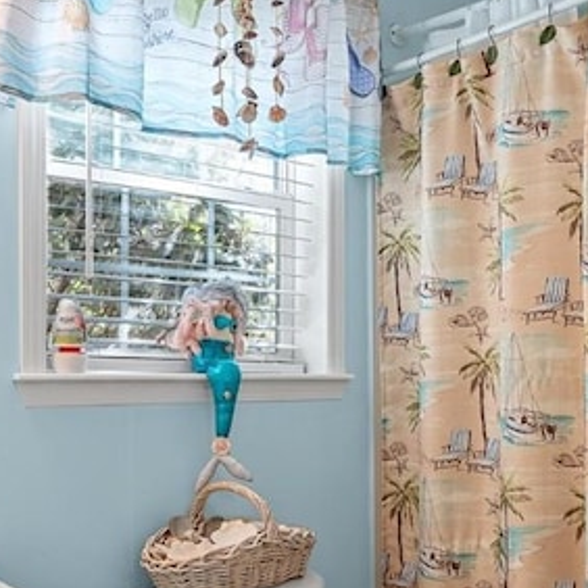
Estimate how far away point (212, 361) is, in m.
1.920
